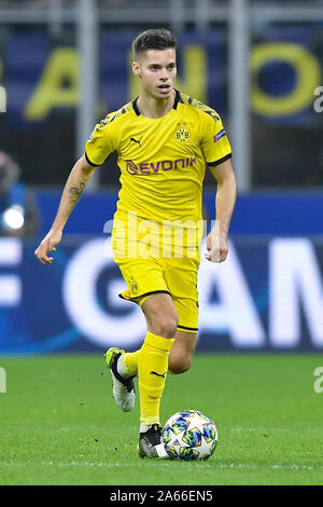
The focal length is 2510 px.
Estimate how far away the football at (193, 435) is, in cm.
1294.5
